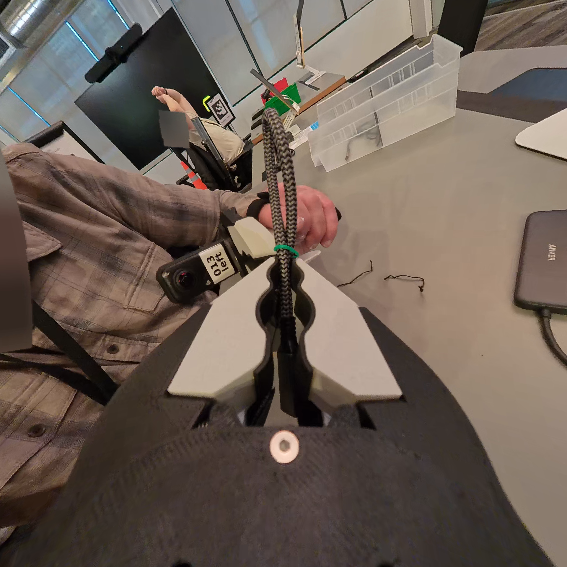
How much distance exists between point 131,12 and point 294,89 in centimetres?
366.3

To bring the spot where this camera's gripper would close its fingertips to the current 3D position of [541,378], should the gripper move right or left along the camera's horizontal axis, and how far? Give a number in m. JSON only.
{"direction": "right", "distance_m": 0.193}

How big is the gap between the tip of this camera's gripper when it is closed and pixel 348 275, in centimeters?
21.0

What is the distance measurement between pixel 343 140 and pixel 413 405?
1.919 ft

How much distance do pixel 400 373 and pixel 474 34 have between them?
4.371 feet

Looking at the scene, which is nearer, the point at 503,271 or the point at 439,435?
the point at 439,435

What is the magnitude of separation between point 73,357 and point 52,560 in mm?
306

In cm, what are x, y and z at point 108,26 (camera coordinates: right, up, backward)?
(-256.7, 377.0, -348.4)

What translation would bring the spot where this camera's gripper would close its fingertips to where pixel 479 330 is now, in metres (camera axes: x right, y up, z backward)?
(0.179, -0.058, -0.065)

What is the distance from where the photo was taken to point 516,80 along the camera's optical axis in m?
0.436

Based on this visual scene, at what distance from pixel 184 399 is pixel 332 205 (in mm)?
240

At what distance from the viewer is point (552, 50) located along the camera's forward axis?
0.439 metres

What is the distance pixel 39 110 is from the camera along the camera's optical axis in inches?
155.65

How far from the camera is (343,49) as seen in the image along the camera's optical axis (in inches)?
156.02

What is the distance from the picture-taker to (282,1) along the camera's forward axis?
11.674ft

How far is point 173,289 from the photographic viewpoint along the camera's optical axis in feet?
0.806

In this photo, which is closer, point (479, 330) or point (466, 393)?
point (466, 393)

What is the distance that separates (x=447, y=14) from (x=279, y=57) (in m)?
4.051

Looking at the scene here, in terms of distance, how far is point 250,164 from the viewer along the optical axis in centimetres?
226.9

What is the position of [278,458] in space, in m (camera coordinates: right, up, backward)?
(-0.001, -0.036, -0.050)

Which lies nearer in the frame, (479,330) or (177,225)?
(479,330)

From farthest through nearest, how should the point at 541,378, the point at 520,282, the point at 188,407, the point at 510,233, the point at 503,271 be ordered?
1. the point at 510,233
2. the point at 503,271
3. the point at 520,282
4. the point at 541,378
5. the point at 188,407

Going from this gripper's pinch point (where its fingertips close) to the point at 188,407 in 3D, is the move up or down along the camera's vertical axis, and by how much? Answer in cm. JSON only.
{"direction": "down", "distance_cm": 4.6}

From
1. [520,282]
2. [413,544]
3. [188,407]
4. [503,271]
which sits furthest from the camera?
[503,271]

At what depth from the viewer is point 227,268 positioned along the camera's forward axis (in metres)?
0.283

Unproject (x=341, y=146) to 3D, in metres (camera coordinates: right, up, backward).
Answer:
(0.130, 0.307, -0.534)

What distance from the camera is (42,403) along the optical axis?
0.254 metres
